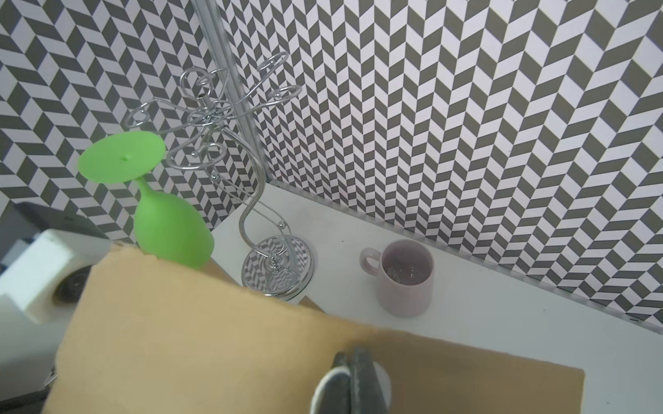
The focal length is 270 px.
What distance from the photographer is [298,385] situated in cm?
9.0

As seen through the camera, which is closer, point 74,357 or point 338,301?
point 74,357

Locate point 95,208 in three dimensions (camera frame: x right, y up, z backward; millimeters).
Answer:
(-442, -2, -511)

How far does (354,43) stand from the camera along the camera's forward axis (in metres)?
0.434

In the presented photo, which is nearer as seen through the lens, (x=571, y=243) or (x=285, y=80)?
(x=571, y=243)

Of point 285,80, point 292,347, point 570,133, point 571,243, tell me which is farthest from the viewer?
point 285,80

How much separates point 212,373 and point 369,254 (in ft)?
1.404

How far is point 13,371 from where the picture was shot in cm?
11.1

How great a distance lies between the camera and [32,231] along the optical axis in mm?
110

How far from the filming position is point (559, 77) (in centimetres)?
31.9

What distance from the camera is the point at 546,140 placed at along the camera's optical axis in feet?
1.196

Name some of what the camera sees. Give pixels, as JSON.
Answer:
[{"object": "pink ceramic mug", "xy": [405, 285]}, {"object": "white round tie disc", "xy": [383, 381]}]

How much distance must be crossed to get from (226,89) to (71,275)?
61.3 centimetres

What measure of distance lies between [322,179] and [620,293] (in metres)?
0.580

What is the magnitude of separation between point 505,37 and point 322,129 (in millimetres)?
346

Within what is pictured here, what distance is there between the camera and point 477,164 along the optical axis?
17.21 inches

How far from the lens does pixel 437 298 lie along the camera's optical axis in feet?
1.635

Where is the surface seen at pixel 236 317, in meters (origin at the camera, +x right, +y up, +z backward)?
(-0.033, -0.036, -0.095)
